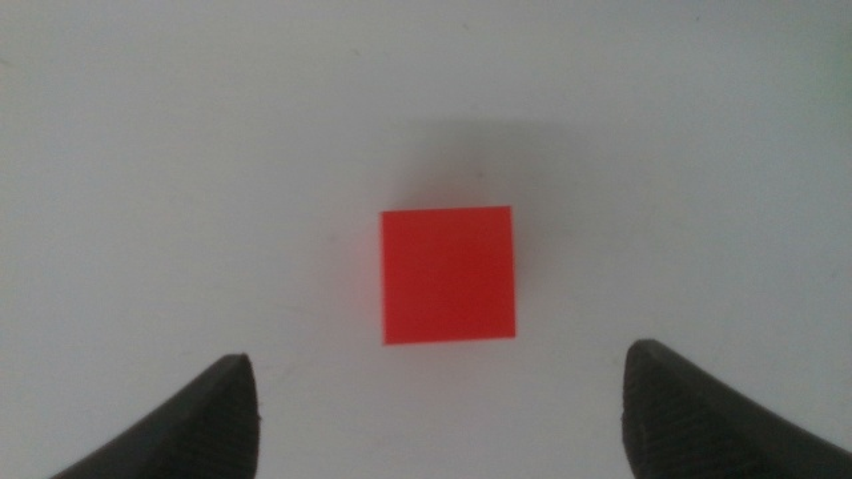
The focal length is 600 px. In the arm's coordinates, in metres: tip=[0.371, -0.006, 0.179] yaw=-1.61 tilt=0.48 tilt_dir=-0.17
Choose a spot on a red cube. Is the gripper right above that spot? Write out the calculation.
Red cube: at (449, 274)
Spot straight below the gripper: (424, 345)
Offset right in the image ≈ 0.011 m
Offset up in the image ≈ 0.025 m
Image right, in the arm's axes = (cos(yaw), sin(yaw)) = (cos(-1.61), sin(-1.61)) = (-0.039, -0.999)
Image up, in the arm's axes = (-sin(yaw), cos(yaw)) = (0.999, -0.039)
Move = offset right * image right + offset up * image up = 0.011 * (-0.039, -0.999) + 0.025 * (0.999, -0.039) = (0.025, -0.012) m
Target = tip + move = (0.371, -0.006) + (0.025, -0.012) = (0.396, -0.018) m
Length of the move = sqrt(0.025^2 + (-0.012)^2) = 0.028 m
Lined up (within 0.02 m)? 0.028 >= 0.02, so no
